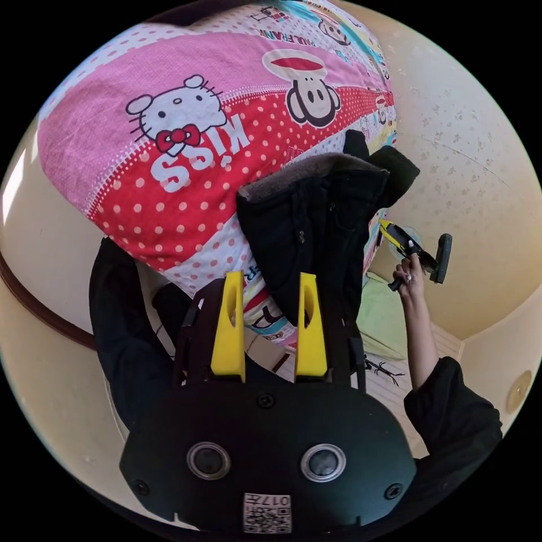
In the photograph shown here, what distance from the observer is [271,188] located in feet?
0.546

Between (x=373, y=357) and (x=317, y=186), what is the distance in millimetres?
2669

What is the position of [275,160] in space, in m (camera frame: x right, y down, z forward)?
(0.002, -0.146, 0.168)

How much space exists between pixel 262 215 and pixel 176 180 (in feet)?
0.308

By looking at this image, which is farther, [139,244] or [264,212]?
[264,212]

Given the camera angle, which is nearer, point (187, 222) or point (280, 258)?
point (187, 222)

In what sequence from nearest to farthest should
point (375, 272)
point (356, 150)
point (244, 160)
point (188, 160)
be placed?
point (188, 160), point (244, 160), point (356, 150), point (375, 272)

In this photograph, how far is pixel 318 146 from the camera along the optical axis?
21.6cm

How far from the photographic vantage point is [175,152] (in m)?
0.088

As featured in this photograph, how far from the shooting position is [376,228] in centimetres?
103.9

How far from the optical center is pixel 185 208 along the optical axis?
4.71 inches

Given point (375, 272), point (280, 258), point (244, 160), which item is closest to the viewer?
point (244, 160)

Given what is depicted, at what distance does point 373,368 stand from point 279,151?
278.8 cm

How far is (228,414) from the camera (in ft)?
0.133

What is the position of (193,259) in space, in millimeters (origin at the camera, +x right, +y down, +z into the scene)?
(-82, -18, 151)

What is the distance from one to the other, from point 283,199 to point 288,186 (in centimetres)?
2.6

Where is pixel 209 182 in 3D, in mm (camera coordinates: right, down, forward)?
(-59, -87, 124)

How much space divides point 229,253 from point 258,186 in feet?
0.271

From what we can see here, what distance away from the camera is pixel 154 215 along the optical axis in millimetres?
105

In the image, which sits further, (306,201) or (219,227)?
(306,201)

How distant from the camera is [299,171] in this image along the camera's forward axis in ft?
0.650

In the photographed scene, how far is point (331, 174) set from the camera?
0.245 meters

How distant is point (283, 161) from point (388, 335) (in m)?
2.443
